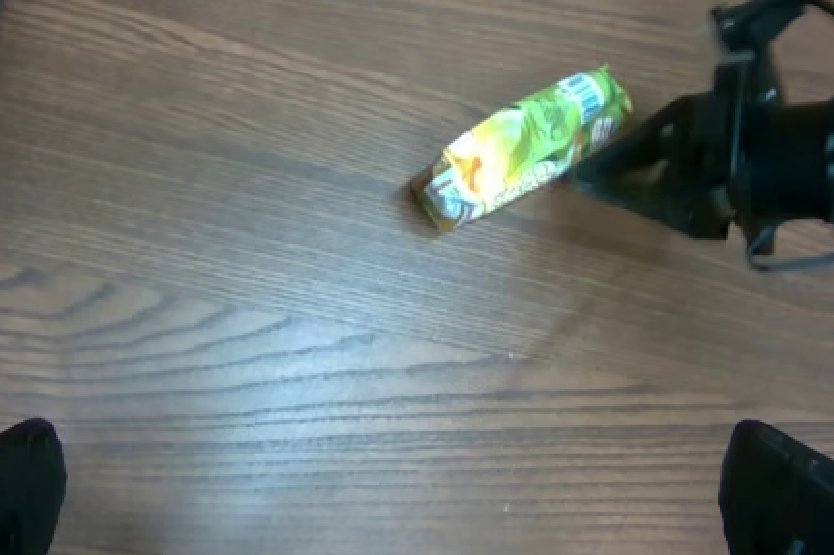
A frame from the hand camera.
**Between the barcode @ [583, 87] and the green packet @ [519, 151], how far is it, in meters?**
0.067

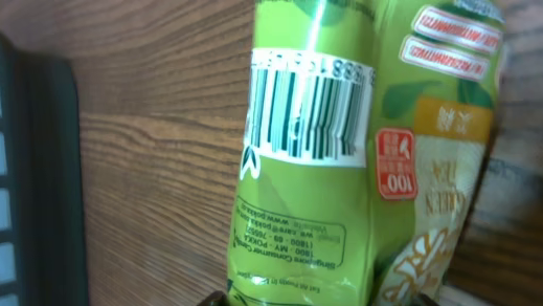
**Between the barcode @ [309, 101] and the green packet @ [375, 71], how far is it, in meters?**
0.019

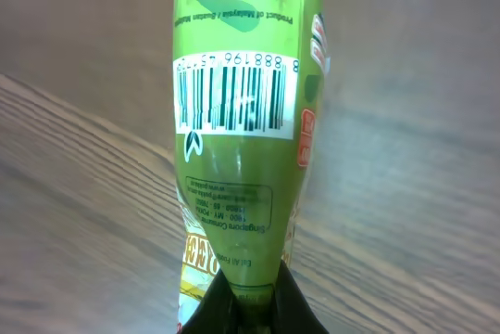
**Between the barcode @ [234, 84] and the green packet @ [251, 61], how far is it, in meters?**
0.007

